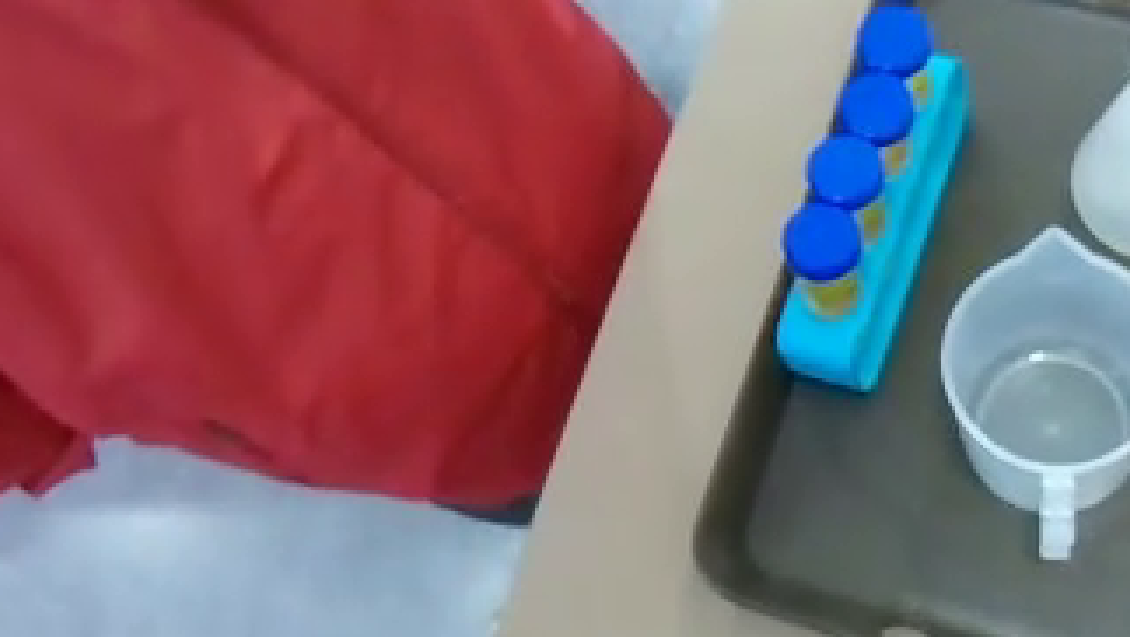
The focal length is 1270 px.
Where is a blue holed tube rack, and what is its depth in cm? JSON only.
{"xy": [883, 166], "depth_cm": 54.4}
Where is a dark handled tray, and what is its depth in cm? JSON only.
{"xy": [851, 523], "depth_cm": 62.5}
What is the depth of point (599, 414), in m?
0.675
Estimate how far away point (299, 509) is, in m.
1.801
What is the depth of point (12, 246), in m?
0.466
